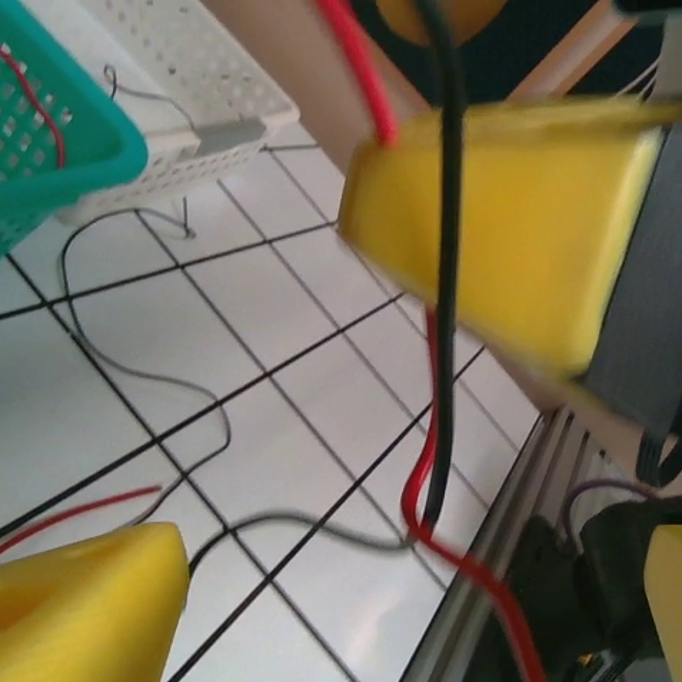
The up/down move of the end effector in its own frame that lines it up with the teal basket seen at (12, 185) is 3.1 centimetres up.
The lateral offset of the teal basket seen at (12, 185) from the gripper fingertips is 15.8 centimetres to the left.
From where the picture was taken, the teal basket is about 22.0 centimetres away.
